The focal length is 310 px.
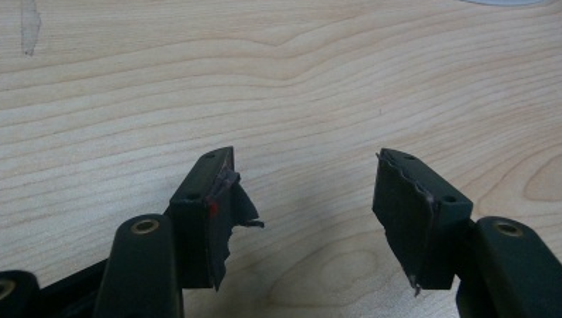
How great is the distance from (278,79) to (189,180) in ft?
0.30

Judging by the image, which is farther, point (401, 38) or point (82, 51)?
point (401, 38)

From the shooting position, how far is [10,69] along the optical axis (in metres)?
0.14

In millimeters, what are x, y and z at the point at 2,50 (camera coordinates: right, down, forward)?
(-132, -51, 142)

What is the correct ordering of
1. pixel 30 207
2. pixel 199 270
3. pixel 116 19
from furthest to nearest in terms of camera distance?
1. pixel 116 19
2. pixel 30 207
3. pixel 199 270

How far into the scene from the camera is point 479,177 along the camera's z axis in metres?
0.14

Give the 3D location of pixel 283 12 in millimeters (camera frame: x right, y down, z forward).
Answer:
(1, -87, 182)

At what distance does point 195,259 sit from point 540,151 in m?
0.17

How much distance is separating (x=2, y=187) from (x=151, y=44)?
0.09 meters

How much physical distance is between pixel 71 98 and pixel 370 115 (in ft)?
0.46

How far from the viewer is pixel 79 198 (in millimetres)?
113

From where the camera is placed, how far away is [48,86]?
0.14 meters

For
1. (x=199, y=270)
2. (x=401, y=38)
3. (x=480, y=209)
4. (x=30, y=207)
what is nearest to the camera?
(x=199, y=270)

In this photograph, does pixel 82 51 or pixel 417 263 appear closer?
pixel 417 263

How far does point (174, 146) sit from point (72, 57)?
0.07 metres

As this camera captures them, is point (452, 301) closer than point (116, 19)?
Yes

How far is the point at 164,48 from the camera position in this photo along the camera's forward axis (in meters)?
0.16

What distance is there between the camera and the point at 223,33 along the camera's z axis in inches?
6.56

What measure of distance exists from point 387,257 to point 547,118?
5.12 inches

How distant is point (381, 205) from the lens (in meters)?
0.10

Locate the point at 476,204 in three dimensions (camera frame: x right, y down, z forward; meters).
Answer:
(0.086, 0.020, 0.135)

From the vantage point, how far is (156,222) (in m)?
0.07

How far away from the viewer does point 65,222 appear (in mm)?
109
